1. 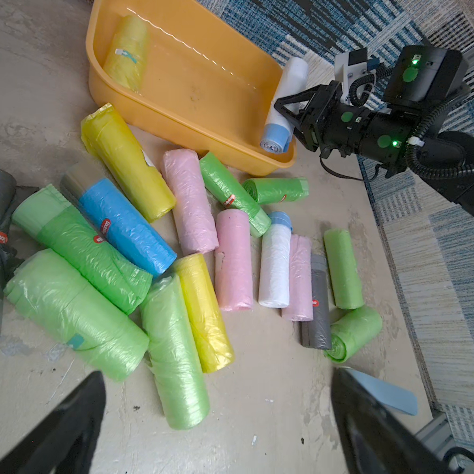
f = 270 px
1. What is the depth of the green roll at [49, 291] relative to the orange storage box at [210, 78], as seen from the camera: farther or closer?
closer
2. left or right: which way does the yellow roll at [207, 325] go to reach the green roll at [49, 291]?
left
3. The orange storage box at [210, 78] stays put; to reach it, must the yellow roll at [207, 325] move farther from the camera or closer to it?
farther
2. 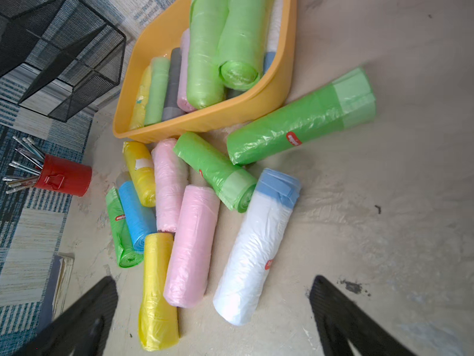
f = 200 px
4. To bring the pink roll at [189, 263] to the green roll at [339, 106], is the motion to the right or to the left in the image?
right
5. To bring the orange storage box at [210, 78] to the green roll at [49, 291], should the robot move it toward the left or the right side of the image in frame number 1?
left
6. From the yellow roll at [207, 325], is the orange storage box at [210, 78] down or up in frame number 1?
up
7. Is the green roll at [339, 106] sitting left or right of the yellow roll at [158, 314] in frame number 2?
right
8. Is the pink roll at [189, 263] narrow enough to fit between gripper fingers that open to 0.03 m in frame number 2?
no
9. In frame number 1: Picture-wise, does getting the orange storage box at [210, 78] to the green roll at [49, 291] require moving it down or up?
down
